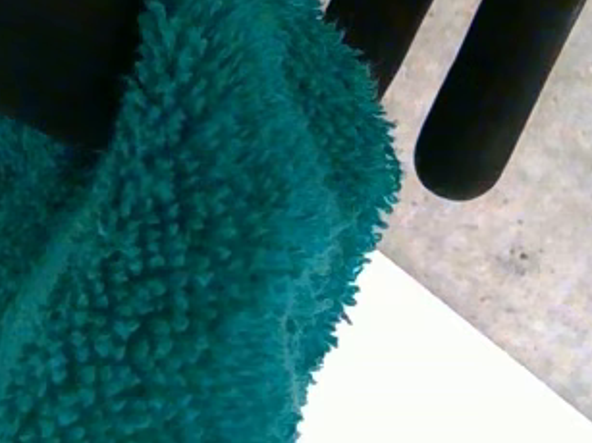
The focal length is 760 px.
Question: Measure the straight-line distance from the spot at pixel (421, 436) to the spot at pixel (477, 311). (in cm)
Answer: Approx. 27.0 centimeters

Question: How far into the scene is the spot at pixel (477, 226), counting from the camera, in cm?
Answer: Approx. 69.3 centimeters

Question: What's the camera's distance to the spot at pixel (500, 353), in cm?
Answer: Approx. 68.8 centimeters

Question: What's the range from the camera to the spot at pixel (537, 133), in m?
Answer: Approx. 0.666 meters

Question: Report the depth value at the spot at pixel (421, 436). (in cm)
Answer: Approx. 44.9 centimeters

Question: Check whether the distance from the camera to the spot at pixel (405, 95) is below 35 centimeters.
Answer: No

